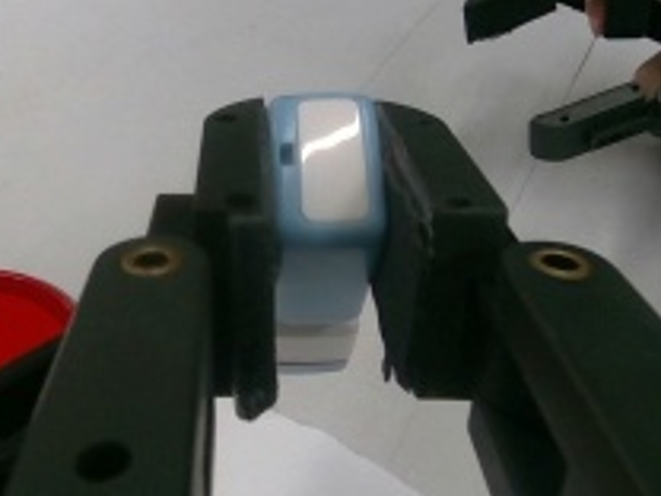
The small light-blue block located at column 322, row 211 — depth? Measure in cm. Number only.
10.1
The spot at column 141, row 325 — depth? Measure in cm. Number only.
6.7
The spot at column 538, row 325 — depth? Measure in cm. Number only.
7.1
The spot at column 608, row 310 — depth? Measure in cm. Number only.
7.4
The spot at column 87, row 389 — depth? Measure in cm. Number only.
5.9
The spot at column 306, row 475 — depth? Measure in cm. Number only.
21.5
